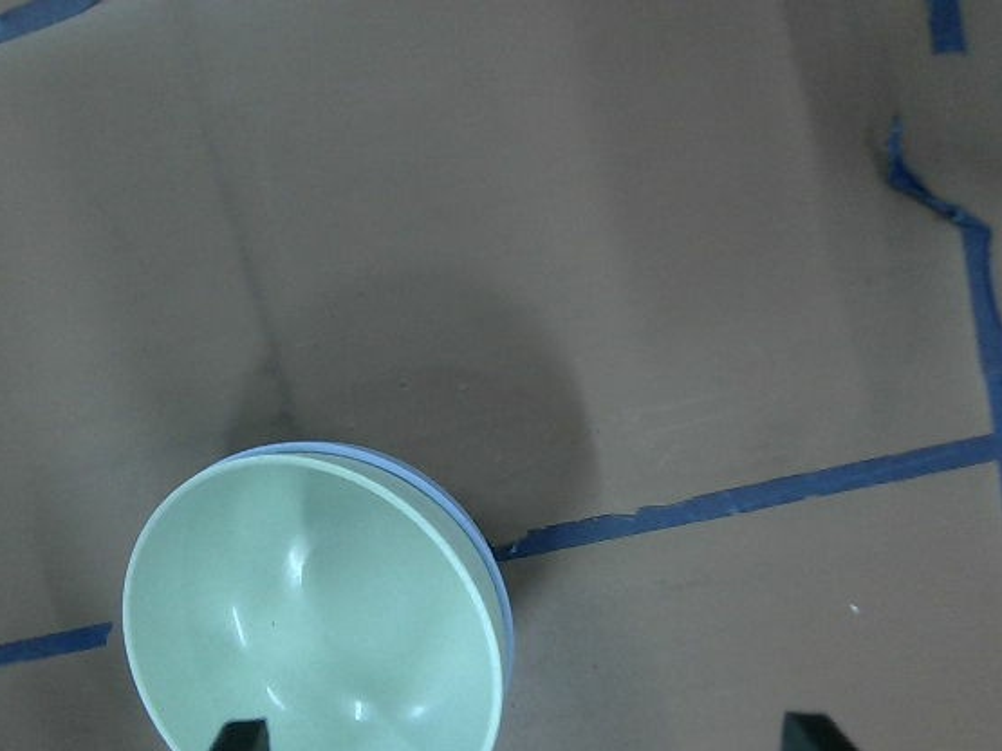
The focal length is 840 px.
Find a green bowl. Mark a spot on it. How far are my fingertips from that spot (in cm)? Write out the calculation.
Where the fingertips would meet: at (520, 735), depth ≈ 16.0 cm
Green bowl: at (307, 594), depth ≈ 33.5 cm
Forward = object depth − fingertip depth = 33.5 − 16.0 = 17.5 cm
Right of the fingertips ≈ -7.2 cm
Down from the fingertips ≈ 0.7 cm
Distance = √(forward² + right² + down²) = √(17.5² + (-7.2)² + 0.7²) = 18.9 cm
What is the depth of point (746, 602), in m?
0.319
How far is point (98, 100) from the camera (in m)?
0.312
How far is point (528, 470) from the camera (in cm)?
32.0
